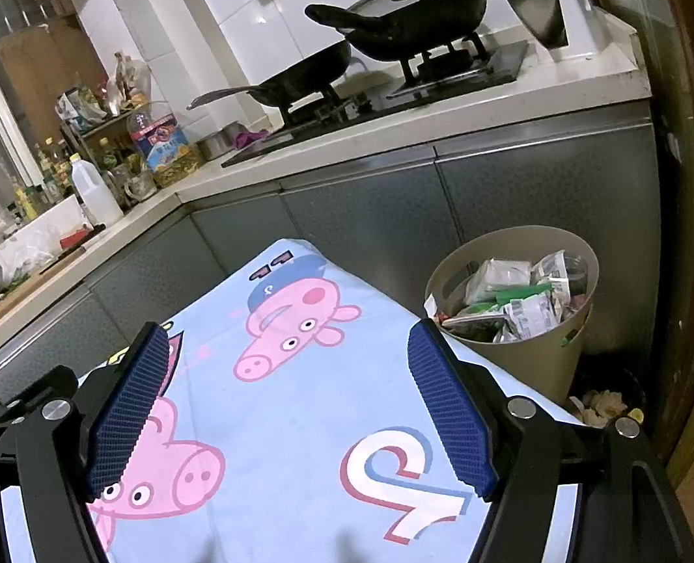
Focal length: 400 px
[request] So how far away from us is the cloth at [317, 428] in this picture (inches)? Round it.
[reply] approximately 14 in
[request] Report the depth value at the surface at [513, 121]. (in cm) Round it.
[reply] approximately 51 cm
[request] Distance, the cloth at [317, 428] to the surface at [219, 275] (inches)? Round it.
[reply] approximately 36 in
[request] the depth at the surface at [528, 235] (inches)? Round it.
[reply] approximately 20 in
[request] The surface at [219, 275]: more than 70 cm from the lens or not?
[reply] yep
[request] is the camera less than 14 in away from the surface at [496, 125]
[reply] nope
